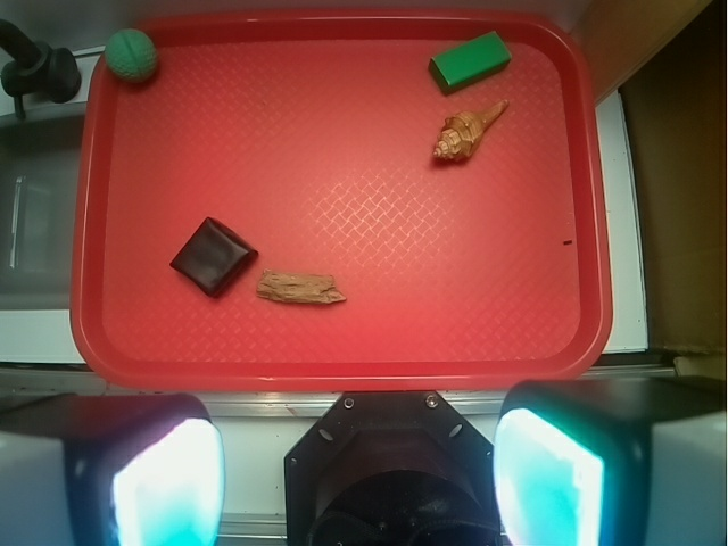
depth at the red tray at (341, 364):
28 centimetres
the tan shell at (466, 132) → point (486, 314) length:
14 centimetres
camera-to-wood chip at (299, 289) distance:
28 centimetres
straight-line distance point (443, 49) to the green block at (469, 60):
3 centimetres
